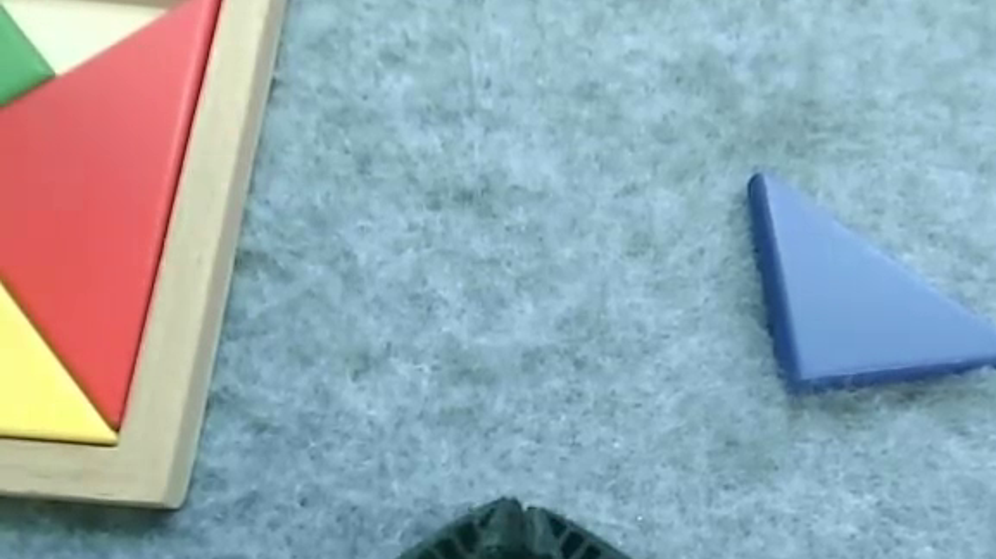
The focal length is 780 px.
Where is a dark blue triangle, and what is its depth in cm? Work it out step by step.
Location: (846, 299)
Edge pixels: (805, 391), (893, 261)
Size in the image = sqrt((893 - 805)^2 + (391 - 261)^2) = 157 px
Physical size ≈ 3.3 cm
Depth = focal length * physical size / size in the image = 780 * 3.3 / 157 = 16.4 cm
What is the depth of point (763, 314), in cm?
16.2
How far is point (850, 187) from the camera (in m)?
0.172
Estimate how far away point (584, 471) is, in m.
0.150
